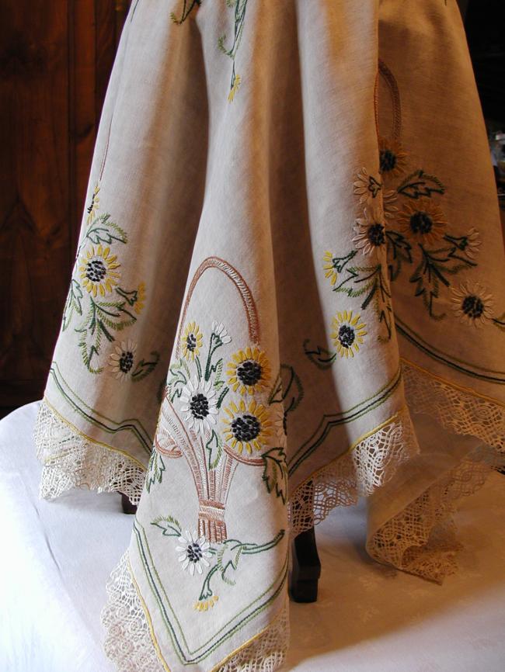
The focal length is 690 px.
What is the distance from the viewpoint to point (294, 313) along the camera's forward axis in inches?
25.6

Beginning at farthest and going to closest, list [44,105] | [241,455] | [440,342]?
[44,105] > [440,342] > [241,455]

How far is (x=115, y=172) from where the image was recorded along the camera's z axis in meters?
0.65

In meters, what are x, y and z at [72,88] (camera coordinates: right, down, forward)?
(-0.48, -0.66, 1.82)

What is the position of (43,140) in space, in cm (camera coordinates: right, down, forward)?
(-56, -53, 185)

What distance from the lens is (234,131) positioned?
0.58 m

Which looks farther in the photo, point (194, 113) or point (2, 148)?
point (2, 148)

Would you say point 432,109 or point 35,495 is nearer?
point 432,109

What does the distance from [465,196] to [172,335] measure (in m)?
0.32

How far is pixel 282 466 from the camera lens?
0.57 m

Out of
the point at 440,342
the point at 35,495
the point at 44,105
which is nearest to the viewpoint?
the point at 440,342

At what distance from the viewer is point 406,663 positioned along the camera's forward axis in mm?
589

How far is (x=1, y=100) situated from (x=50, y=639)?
156 centimetres

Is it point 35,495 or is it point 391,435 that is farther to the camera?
point 35,495

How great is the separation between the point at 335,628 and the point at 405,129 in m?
0.48

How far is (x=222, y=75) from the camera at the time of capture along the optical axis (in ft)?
2.06

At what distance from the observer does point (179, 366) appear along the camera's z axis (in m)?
0.60

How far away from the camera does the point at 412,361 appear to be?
68 centimetres

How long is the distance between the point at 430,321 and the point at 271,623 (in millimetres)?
317

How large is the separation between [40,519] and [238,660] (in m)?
0.30

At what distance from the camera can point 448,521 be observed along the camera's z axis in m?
0.79

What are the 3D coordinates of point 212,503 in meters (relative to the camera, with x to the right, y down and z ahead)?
(-0.03, 0.14, 0.58)

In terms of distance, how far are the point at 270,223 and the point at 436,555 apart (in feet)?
1.34
